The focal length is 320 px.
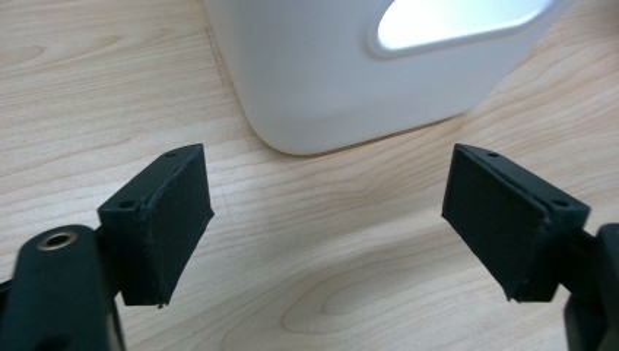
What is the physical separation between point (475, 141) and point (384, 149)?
6.9 cm

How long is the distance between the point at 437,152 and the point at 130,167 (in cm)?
19.4

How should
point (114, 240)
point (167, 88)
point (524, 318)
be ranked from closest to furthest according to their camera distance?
1. point (114, 240)
2. point (524, 318)
3. point (167, 88)

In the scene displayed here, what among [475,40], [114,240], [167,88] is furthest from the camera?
[167,88]

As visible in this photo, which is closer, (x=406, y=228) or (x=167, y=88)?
(x=406, y=228)

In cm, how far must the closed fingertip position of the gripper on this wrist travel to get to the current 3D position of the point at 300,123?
5.9

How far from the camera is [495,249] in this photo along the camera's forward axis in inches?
3.27

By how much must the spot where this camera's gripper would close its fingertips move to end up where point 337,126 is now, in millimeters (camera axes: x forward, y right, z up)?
(65, 11, 22)

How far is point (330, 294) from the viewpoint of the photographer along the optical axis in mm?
165

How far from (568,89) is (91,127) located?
35.7cm

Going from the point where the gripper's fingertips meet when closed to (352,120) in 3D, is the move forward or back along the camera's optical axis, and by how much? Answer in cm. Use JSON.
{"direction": "forward", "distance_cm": 6.5}

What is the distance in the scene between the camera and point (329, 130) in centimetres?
17.4

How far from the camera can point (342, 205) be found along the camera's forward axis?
0.19m

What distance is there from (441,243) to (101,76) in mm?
245

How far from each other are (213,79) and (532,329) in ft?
0.80

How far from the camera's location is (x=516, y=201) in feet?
0.25

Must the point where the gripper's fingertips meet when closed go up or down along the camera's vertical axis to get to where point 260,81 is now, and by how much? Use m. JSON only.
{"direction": "up", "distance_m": 0.038}

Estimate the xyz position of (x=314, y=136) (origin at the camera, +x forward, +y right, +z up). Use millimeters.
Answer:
(175, 3, 21)

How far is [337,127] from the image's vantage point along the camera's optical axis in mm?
175

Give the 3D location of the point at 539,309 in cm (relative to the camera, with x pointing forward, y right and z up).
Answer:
(17.2, 12.6, -7.3)

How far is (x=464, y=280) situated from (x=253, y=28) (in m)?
0.17

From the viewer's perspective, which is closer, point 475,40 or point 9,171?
point 475,40

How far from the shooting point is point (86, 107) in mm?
201

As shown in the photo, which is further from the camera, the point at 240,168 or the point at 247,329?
the point at 240,168

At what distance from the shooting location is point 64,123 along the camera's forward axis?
0.19 m

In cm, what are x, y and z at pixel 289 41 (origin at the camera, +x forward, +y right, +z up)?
(11.8, -0.7, 5.0)

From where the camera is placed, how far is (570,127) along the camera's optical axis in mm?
239
